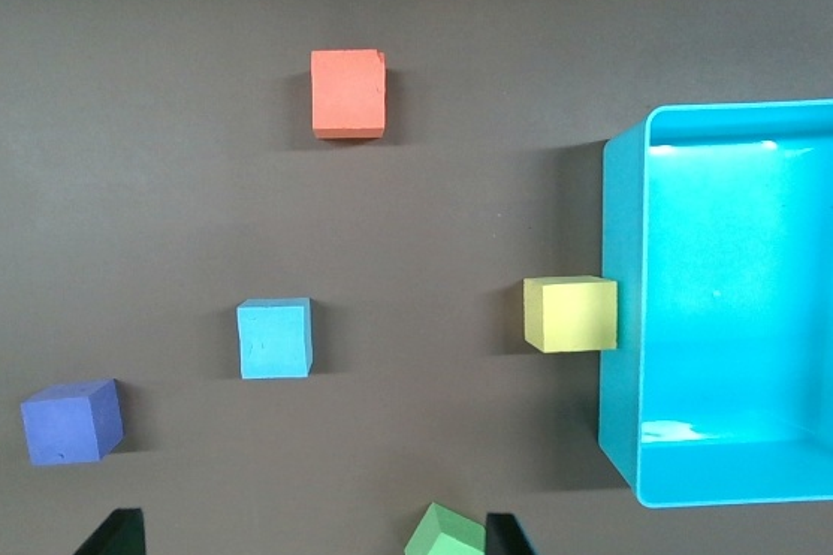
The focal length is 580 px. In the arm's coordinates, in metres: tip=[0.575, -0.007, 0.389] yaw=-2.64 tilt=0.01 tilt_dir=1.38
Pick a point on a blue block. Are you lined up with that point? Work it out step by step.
Blue block: at (71, 421)
Going straight down, the gripper lands at: (345, 326)
Error right in the image ≈ -0.241 m
Error up in the image ≈ -0.073 m
Image right, in the arm's axes = (cos(yaw), sin(yaw)) = (cos(-2.64), sin(-2.64)) = (-0.877, -0.481)
Image up, in the arm's axes = (-sin(yaw), cos(yaw)) = (0.481, -0.877)
Move = error right × image right + error up × image up = -0.241 × (-0.877, -0.481) + (-0.073) × (0.481, -0.877) = (0.176, 0.180) m
Target = tip + move = (0.575, -0.007) + (0.176, 0.180) = (0.751, 0.173) m
Length of the move = √(0.176² + 0.180²) = 0.252 m
Lined up (within 0.02 m)? 0.252 ≥ 0.02, so no
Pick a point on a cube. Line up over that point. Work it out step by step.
Cube: at (569, 311)
Going straight down, the gripper lands at: (345, 326)
Error right in the image ≈ 0.191 m
Error up in the image ≈ 0.020 m
Image right, in the arm's axes = (cos(yaw), sin(yaw)) = (cos(-2.64), sin(-2.64)) = (-0.877, -0.481)
Image up, in the arm's axes = (-sin(yaw), cos(yaw)) = (0.481, -0.877)
Move = error right × image right + error up × image up = 0.191 × (-0.877, -0.481) + 0.020 × (0.481, -0.877) = (-0.158, -0.109) m
Target = tip + move = (0.575, -0.007) + (-0.158, -0.109) = (0.417, -0.116) m
Length of the move = √((-0.158)² + (-0.109)²) = 0.192 m
Already lined up (within 0.02 m)? 0.192 ≥ 0.02, so no
